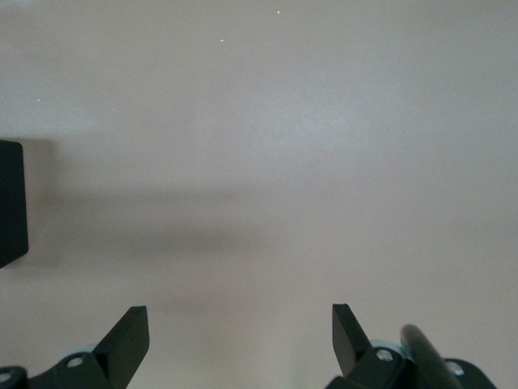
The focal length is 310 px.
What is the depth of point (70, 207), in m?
0.617
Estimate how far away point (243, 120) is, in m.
0.593
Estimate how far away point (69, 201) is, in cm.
61.5
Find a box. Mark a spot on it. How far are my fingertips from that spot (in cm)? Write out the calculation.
Where the fingertips would meet: at (240, 309), depth ≈ 16.4 cm
Box: at (10, 203), depth ≈ 56.2 cm
Forward = object depth - fingertip depth = 56.2 - 16.4 = 39.8 cm
Right of the fingertips ≈ -44.4 cm
Down from the fingertips ≈ -4.5 cm
Total distance = √(forward² + right² + down²) = √(39.8² + (-44.4)² + (-4.5)²) = 59.8 cm
